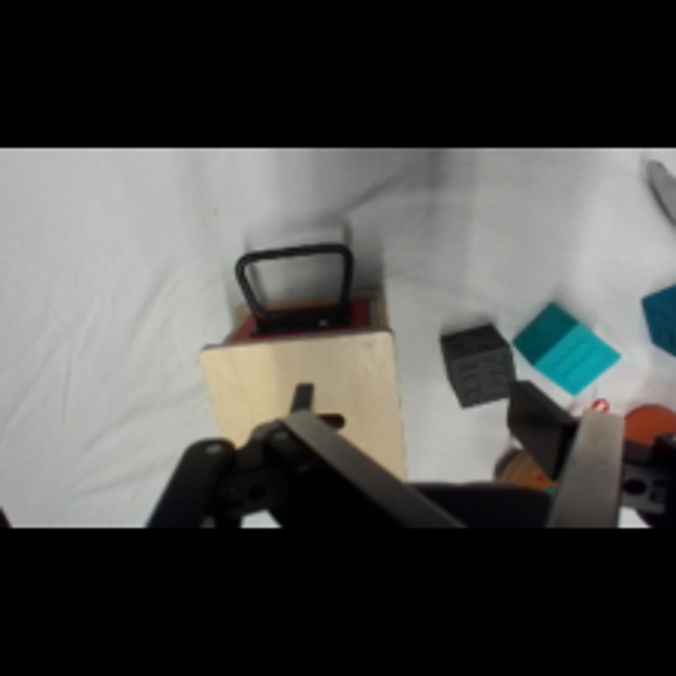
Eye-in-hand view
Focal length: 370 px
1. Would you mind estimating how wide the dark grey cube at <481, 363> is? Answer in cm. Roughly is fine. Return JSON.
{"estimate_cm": 6}
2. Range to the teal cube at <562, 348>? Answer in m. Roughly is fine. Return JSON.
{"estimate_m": 0.34}
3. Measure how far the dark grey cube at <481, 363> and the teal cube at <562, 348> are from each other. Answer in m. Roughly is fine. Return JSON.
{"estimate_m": 0.07}
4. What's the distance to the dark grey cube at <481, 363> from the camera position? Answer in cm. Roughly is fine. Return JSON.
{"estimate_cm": 35}
